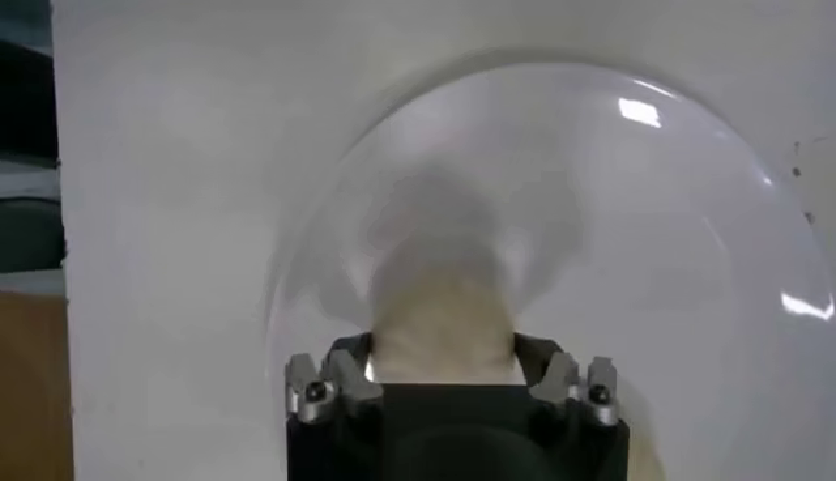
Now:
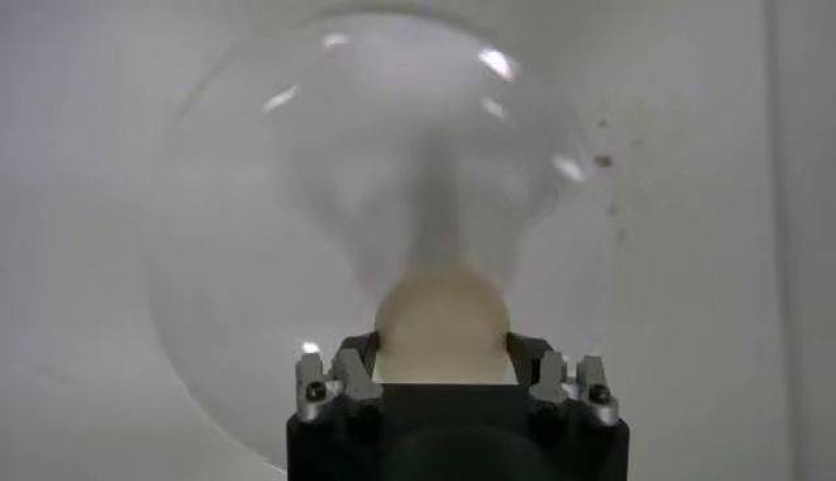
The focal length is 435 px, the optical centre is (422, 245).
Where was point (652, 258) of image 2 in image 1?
out of view
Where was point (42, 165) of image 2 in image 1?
[149, 270]
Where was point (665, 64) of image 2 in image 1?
out of view
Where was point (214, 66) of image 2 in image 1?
[339, 137]
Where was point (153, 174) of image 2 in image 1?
[275, 272]
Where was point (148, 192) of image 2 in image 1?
[270, 295]
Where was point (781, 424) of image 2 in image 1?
out of view
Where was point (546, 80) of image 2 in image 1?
[726, 125]
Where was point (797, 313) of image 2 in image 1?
out of view
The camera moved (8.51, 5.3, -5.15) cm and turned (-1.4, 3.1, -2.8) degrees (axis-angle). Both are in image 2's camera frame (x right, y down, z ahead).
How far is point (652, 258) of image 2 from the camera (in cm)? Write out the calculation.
Match in image 1: out of view, so can't triangulate
Depth by eye ≈ 34.5 cm
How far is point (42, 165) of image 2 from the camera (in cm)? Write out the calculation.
Match in image 1: (149, 270)
Lens distortion: small
Without the rotation = (149, 270) rotated by (1.4, -3.1, 2.8) degrees = (115, 246)
Parallax in y = 246 − 165 = 81 px
Pixels from centre = 246 − 245 = 1 px
Depth = (focal length × move down − pixels from centre × move ahead) ÷ parallax = (435 × 5.3 − 1 × (-5.15)) ÷ 81 = (2305.5 − (-5.15)) ÷ 81 = 2310.65 ÷ 81 = 28.5 cm
